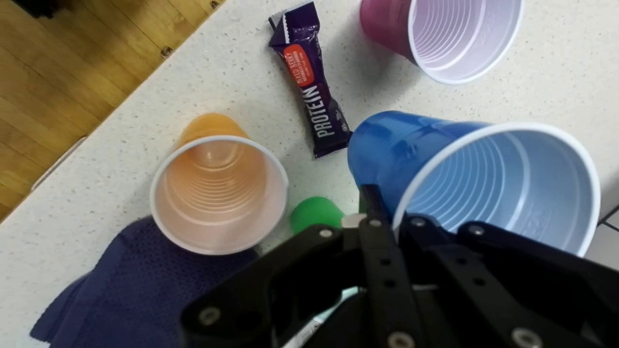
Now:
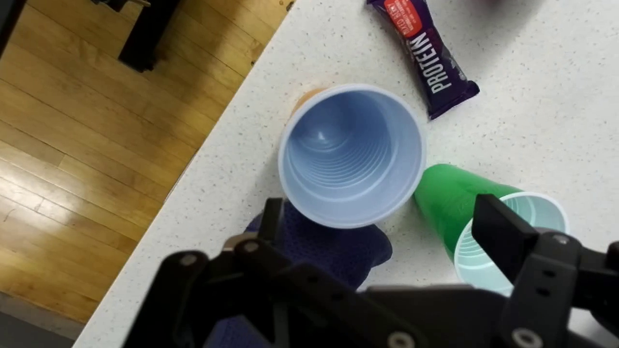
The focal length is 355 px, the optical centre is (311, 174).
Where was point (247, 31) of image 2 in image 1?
[172, 3]
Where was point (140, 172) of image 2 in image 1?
[20, 129]
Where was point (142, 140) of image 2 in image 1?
[27, 93]
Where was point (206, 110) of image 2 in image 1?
[112, 76]
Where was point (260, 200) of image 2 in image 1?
[137, 208]
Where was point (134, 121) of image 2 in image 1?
[19, 70]
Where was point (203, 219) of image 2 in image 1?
[70, 220]
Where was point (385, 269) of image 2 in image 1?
hidden
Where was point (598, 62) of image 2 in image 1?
hidden
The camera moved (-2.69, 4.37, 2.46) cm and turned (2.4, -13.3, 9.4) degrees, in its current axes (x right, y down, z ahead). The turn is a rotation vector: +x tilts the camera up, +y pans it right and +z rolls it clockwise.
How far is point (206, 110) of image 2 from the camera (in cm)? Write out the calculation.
Same point in image 1: (112, 76)
Lens distortion: small
With the camera's turn undone = (112, 76) rotated by (-2.4, 13.3, -9.4) degrees = (200, 124)
Shift in y = 124 − 110 = 14 px
Pixels from centre = 124 − 174 = -50 px
Depth = (focal length × move down − pixels from centre × move ahead) / shift = (355 × 4.37 − (-50) × 2.46) / 14 = (1551.35 − (-123)) / 14 = 1674.35 / 14 = 119.6 cm
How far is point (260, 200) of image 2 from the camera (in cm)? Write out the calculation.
Same point in image 1: (137, 208)
Lens distortion: small
With the camera's turn undone = (137, 208) rotated by (-2.4, 13.3, -9.4) degrees = (237, 239)
Shift in y = 239 − 200 = 39 px
Pixels from centre = 239 − 174 = 65 px
Depth = (focal length × move down − pixels from centre × move ahead) / shift = (355 × 4.37 − 65 × 2.46) / 39 = (1551.35 − 159.9) / 39 = 1391.45 / 39 = 35.7 cm
